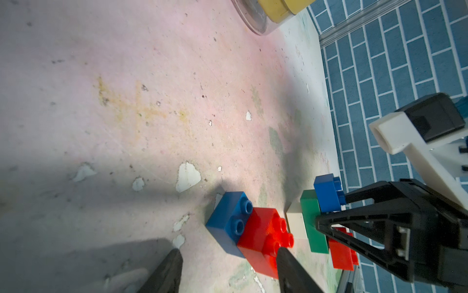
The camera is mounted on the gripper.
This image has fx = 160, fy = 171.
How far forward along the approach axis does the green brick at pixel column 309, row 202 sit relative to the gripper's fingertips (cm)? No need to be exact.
9 centimetres
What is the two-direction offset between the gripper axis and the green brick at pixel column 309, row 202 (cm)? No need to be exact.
Right: 9 centimetres, down: 4 centimetres
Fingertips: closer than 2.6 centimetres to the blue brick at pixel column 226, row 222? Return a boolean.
True
